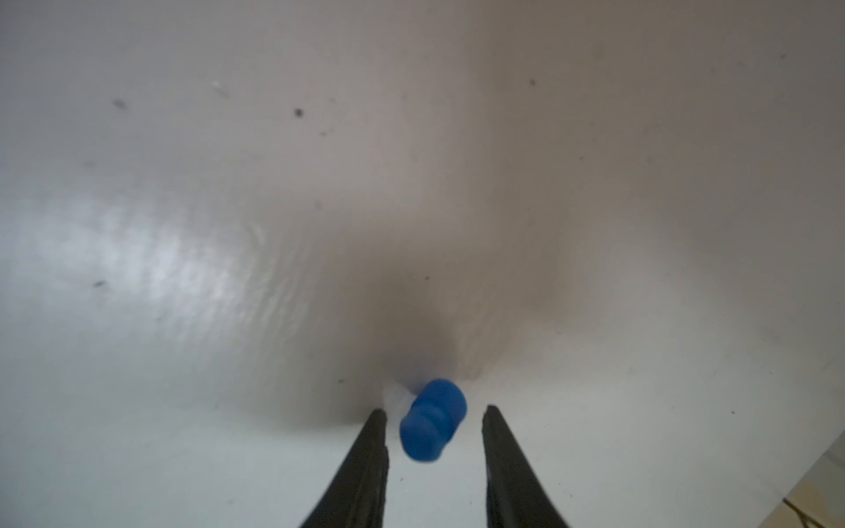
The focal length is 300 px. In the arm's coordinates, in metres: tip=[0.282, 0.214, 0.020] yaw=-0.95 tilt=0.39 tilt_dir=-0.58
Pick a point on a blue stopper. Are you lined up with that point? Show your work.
Blue stopper: at (429, 424)
Going straight down, the gripper lands at: (431, 427)
Offset right in the image ≈ -0.003 m
Offset up in the image ≈ 0.007 m
Image right, in the arm's axes = (cos(yaw), sin(yaw)) = (cos(-0.95), sin(-0.95)) = (0.582, -0.813)
Image up, in the arm's axes = (-sin(yaw), cos(yaw)) = (0.813, 0.582)
Move = offset right * image right + offset up * image up = -0.003 * (0.582, -0.813) + 0.007 * (0.813, 0.582) = (0.004, 0.007) m
Goal = tip + move = (0.282, 0.214) + (0.004, 0.007) = (0.286, 0.221) m
Distance to move = sqrt(0.004^2 + 0.007^2) = 0.008 m
Lined up (within 0.02 m)? 0.008 < 0.02, so yes
